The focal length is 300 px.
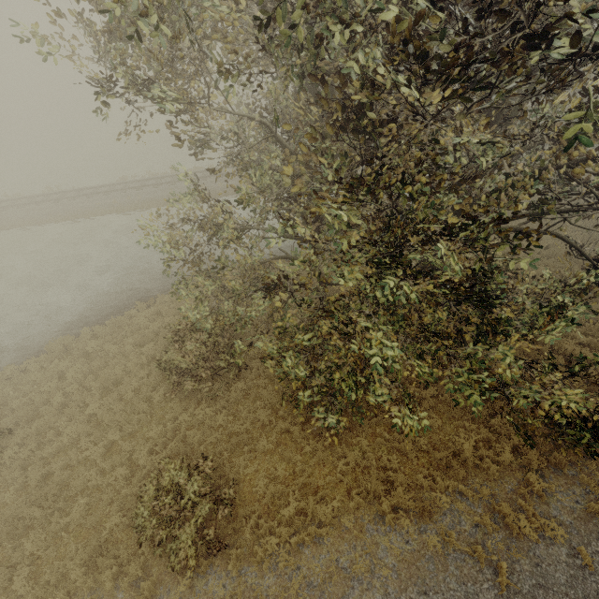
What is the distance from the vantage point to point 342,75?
14.7 ft

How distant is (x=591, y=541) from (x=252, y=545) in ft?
29.6

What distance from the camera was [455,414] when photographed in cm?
1016

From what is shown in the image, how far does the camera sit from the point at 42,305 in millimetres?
17297

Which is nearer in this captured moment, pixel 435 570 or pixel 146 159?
pixel 435 570

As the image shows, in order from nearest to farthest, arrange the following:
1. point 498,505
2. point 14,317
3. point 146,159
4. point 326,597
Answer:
1. point 326,597
2. point 498,505
3. point 14,317
4. point 146,159

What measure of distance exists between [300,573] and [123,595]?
470cm

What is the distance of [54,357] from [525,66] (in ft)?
59.0

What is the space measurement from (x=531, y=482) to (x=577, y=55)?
10.5 m

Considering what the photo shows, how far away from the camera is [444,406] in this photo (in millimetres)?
10953

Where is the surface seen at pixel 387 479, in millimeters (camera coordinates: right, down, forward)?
(2780, 5663, 9414)

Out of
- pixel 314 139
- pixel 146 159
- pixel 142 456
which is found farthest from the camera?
pixel 146 159

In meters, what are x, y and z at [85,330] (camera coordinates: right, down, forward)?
(-10.55, 1.55, 14.78)

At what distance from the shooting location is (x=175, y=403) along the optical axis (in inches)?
449

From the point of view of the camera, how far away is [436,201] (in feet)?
14.0

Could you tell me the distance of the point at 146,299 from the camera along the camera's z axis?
55.0ft

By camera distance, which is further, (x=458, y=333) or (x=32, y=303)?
(x=32, y=303)

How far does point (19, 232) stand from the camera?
2442 cm

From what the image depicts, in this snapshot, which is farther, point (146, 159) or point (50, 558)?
point (146, 159)

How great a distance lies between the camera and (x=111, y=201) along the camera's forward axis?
83.9 ft

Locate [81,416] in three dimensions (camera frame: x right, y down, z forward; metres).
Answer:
(-8.29, 4.47, 11.41)

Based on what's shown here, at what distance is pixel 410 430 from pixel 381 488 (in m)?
3.43
